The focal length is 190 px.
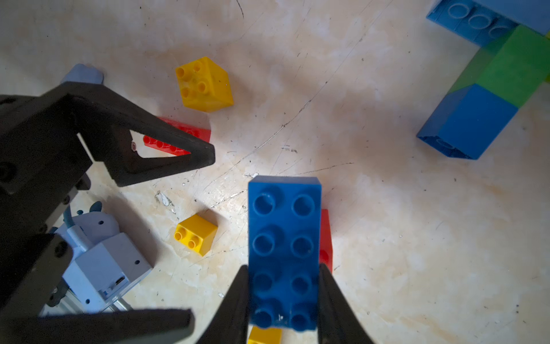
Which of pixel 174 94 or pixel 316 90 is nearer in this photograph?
pixel 316 90

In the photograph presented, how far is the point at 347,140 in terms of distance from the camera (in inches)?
7.11

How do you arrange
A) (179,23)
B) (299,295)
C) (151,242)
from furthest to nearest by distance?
(151,242)
(179,23)
(299,295)

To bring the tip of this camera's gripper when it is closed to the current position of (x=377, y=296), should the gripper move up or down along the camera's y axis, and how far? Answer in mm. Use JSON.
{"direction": "down", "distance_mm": 67}

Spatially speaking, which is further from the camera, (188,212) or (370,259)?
(188,212)

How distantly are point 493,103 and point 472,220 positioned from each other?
0.305 feet

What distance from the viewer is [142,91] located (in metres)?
0.222

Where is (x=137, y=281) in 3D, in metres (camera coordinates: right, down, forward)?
(-0.164, 0.123, 0.224)

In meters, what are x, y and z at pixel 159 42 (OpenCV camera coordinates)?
(-0.129, -0.129, 0.211)

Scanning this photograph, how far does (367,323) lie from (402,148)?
16.5 cm

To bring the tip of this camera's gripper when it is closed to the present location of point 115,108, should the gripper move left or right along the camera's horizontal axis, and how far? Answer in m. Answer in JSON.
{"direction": "left", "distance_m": 0.095}

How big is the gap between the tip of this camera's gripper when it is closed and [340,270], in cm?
12.6

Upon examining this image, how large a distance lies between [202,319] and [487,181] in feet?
1.059

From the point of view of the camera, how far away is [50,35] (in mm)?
241

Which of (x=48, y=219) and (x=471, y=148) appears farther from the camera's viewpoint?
(x=471, y=148)

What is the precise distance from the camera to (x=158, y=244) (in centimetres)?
24.0

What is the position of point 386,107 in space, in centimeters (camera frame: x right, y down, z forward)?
(9.7, -5.1, 17.1)

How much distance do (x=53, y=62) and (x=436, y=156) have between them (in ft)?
1.461

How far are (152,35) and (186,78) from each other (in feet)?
0.327

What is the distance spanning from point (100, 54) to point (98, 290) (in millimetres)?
244

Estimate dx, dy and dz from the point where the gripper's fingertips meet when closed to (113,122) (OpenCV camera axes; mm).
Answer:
(-100, -77, 21)

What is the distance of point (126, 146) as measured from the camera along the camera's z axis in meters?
0.134

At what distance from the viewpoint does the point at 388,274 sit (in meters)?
0.186

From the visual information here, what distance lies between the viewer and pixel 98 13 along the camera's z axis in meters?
0.223

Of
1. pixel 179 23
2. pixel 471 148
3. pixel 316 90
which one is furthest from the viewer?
pixel 179 23

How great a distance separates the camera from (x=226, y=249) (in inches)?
8.67

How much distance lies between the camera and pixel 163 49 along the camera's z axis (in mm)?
211
